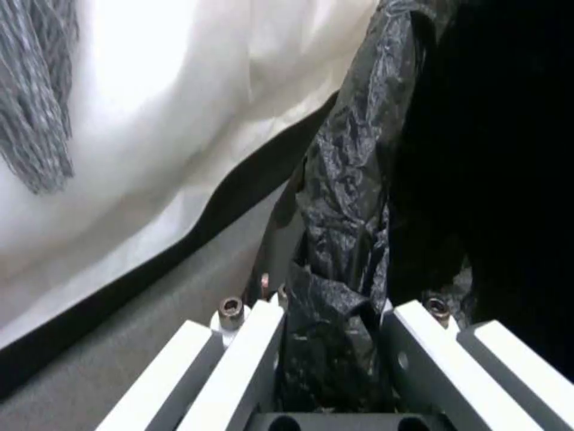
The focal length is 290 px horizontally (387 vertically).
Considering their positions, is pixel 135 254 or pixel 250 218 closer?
pixel 135 254

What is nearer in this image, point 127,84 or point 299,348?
point 299,348

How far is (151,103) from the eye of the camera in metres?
0.134

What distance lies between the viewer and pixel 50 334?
21.9cm

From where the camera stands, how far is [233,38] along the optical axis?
167mm

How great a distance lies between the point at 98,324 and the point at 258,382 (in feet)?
0.791

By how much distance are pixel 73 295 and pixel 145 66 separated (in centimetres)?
10.4

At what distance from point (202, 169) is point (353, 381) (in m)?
0.150

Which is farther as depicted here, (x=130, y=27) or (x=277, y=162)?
(x=277, y=162)

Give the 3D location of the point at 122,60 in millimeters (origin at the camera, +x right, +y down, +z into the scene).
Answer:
(-68, -48, 119)

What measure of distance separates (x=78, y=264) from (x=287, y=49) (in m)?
0.166

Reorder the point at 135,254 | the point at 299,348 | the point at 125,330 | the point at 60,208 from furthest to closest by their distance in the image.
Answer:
the point at 125,330 → the point at 135,254 → the point at 60,208 → the point at 299,348

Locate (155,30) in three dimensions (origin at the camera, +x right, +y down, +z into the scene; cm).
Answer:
(-5.8, -6.1, 12.7)

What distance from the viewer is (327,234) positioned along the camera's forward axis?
0.320 feet

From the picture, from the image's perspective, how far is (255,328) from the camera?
8.7cm

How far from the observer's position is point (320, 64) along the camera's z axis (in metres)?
0.264

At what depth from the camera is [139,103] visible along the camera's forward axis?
12.9 cm

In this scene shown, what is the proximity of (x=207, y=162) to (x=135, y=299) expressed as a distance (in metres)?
0.144

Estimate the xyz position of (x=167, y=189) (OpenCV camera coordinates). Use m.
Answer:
(-0.071, -0.013, 0.170)

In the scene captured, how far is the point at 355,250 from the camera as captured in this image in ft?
0.316

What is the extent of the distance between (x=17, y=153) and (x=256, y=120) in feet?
0.536

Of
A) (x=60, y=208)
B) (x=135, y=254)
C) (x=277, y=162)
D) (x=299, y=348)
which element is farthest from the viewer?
(x=277, y=162)

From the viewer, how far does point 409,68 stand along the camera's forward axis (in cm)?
11.0
